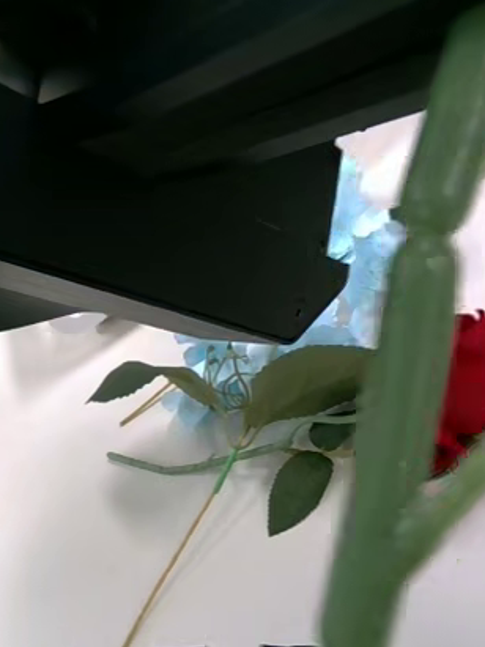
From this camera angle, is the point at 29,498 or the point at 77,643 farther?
the point at 29,498

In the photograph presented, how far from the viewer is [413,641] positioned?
0.956 feet

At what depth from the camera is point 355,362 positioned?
0.35 metres

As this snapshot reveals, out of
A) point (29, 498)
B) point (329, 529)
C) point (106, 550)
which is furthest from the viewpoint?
point (29, 498)

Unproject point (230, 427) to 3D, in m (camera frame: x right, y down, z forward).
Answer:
(-0.009, 0.076, 0.448)

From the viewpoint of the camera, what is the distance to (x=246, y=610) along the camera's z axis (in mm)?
340

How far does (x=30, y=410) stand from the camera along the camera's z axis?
0.58 meters

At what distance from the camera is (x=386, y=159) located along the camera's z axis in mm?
627

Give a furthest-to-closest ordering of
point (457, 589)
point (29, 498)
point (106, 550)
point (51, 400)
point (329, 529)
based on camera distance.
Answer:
point (51, 400)
point (29, 498)
point (106, 550)
point (329, 529)
point (457, 589)

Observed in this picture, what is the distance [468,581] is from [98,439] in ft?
1.01

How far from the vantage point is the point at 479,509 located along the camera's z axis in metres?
0.33

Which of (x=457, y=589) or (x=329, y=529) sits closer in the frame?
(x=457, y=589)

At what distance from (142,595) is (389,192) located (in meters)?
0.41

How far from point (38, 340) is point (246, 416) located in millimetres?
362

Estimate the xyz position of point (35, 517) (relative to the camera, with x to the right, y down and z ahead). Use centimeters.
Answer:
(-16.2, 15.2, 47.0)

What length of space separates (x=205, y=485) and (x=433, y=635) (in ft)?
0.59

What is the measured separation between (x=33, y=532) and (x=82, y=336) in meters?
0.23

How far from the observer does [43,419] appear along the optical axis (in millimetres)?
561

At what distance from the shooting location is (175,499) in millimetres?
422

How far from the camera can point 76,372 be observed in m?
0.59

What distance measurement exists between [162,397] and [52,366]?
0.558ft

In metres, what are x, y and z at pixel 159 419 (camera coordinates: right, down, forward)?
(-0.066, 0.077, 0.491)

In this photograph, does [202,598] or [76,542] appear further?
[76,542]
